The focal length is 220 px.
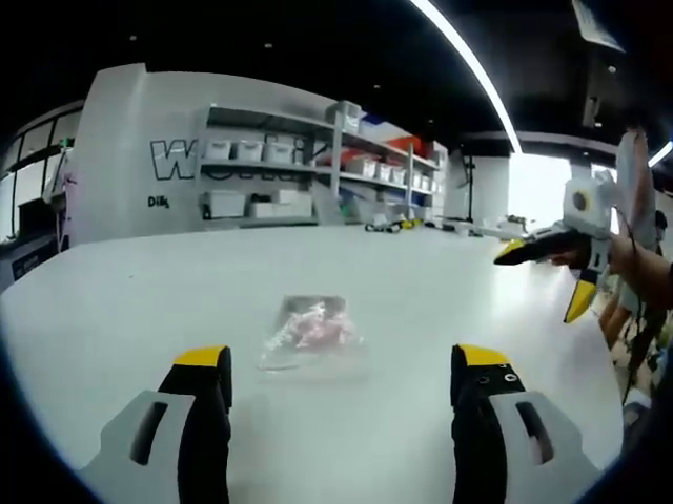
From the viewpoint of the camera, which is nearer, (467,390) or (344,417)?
(467,390)

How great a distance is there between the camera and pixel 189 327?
0.630 ft

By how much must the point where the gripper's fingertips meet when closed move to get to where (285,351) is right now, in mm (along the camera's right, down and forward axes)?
(-48, 39, 58)

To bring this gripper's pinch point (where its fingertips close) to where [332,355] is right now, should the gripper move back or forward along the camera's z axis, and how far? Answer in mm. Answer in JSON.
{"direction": "forward", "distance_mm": 59}

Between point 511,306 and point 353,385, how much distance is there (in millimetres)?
295

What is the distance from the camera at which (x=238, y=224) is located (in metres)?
2.116

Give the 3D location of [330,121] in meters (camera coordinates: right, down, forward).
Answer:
(-0.134, -1.707, 2.535)

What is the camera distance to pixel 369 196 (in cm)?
356.8

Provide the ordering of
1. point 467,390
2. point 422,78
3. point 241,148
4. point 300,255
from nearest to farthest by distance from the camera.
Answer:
1. point 467,390
2. point 300,255
3. point 241,148
4. point 422,78

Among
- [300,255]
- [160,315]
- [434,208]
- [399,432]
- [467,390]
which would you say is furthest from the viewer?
[434,208]

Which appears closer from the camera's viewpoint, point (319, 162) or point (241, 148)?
point (241, 148)

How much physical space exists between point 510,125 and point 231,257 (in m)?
4.215

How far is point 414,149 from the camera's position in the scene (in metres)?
4.070

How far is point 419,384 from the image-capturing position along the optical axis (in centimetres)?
14.5

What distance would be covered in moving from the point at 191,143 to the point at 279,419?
2.843 m

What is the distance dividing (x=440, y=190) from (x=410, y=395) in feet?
16.175

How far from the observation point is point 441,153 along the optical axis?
4213 mm

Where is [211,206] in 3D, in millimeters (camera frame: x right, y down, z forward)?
(-1333, -475, 1986)

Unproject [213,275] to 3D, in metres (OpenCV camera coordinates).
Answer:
(-0.231, 0.042, 0.355)

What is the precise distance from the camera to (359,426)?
10.8 cm

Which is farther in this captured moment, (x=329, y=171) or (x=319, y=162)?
(x=319, y=162)

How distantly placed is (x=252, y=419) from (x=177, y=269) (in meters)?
0.389

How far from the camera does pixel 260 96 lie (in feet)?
7.322

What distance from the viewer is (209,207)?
200.1cm

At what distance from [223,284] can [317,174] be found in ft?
8.443

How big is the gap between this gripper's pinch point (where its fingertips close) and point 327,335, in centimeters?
8.3

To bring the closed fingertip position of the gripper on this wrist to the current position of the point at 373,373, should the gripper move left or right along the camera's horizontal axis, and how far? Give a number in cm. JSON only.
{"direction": "right", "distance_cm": 2.9}
